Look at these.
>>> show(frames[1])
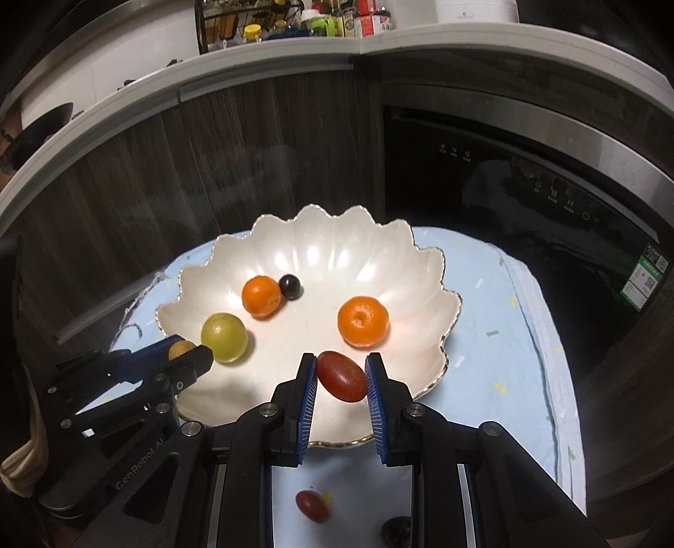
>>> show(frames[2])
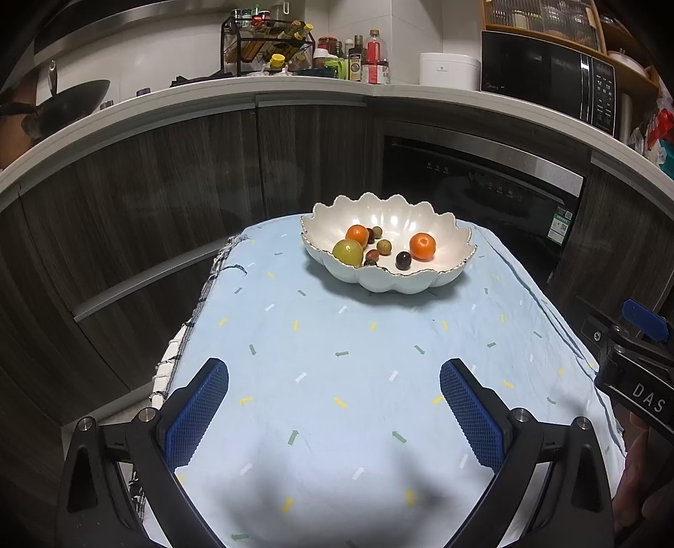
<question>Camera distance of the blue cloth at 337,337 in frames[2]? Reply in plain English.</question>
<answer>Relative to the camera, the blue cloth at 337,337 in frames[2] sits at a depth of 303 millimeters.</answer>
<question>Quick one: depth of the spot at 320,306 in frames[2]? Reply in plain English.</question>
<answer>From where the picture was taken, the spot at 320,306 in frames[2] is about 345 millimeters away.</answer>
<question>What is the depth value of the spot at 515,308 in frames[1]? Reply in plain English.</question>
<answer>Along the camera's viewing axis, the spot at 515,308 in frames[1] is 247 millimeters out.</answer>
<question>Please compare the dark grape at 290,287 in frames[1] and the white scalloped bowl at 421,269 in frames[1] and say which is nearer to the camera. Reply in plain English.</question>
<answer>Out of the dark grape at 290,287 in frames[1] and the white scalloped bowl at 421,269 in frames[1], closest to the camera is the white scalloped bowl.</answer>
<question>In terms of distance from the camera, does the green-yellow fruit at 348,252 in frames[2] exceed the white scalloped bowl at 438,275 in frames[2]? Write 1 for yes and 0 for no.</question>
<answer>1</answer>
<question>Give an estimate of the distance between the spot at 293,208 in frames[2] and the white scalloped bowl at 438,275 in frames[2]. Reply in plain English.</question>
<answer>Measured point to point, the spot at 293,208 in frames[2] and the white scalloped bowl at 438,275 in frames[2] are 495 millimeters apart.</answer>
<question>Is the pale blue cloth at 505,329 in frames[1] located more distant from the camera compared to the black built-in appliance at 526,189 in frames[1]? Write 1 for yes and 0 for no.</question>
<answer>0</answer>
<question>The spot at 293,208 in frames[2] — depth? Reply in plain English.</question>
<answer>The distance between the lens and the spot at 293,208 in frames[2] is 690 millimeters.</answer>
